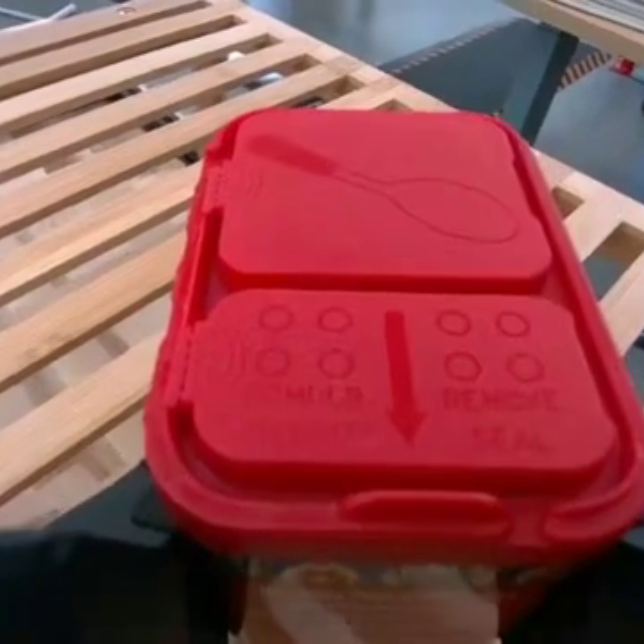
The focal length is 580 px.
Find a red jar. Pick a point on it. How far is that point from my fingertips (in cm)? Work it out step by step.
Where the fingertips would meet: at (357, 423), depth ≈ 10.9 cm
Red jar: at (399, 387), depth ≈ 5.7 cm
Ahead = object depth − fingertip depth = 5.7 − 10.9 = -5.2 cm
Right of the fingertips ≈ -0.1 cm
Down from the fingertips ≈ -1.2 cm
Total distance = √(ahead² + right² + down²) = √((-5.2)² + (-0.1)² + (-1.2)²) = 5.3 cm
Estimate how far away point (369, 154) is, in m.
0.080
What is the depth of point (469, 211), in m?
0.073
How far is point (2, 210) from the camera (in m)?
0.167
